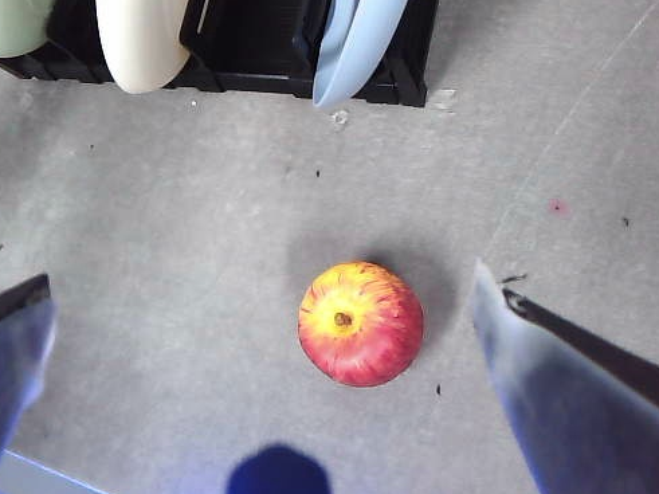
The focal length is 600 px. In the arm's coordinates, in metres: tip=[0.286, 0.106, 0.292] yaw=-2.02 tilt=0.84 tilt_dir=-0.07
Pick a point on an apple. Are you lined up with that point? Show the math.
Apple: at (361, 314)
Spot straight below the gripper: (435, 380)
Error right in the picture ≈ -0.029 m
Error up in the picture ≈ 0.032 m
Picture right, in the arm's axes = (cos(yaw), sin(yaw)) = (cos(-2.02), sin(-2.02)) = (-0.434, -0.901)
Picture up, in the arm's axes = (-sin(yaw), cos(yaw)) = (0.901, -0.434)
Move = error right × picture right + error up × picture up = -0.029 × (-0.434, -0.901) + 0.032 × (0.901, -0.434) = (0.041, 0.012) m
Goal = tip + move = (0.286, 0.106) + (0.041, 0.012) = (0.327, 0.118) m
Length of the move = √(0.041² + 0.012²) = 0.043 m
Lined up (within 0.02 m)? 0.043 ≥ 0.02, so no
